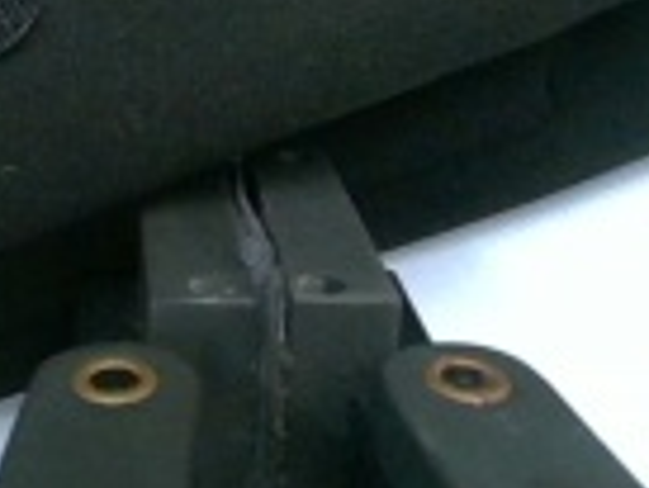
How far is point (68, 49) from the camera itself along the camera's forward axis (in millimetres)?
89

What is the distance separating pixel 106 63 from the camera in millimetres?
90

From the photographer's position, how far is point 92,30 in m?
0.090

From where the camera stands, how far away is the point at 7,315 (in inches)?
3.98

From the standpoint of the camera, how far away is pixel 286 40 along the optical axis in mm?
94

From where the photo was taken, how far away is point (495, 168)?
0.382 ft

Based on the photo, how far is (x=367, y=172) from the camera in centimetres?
11.3

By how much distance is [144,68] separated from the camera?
0.091 m
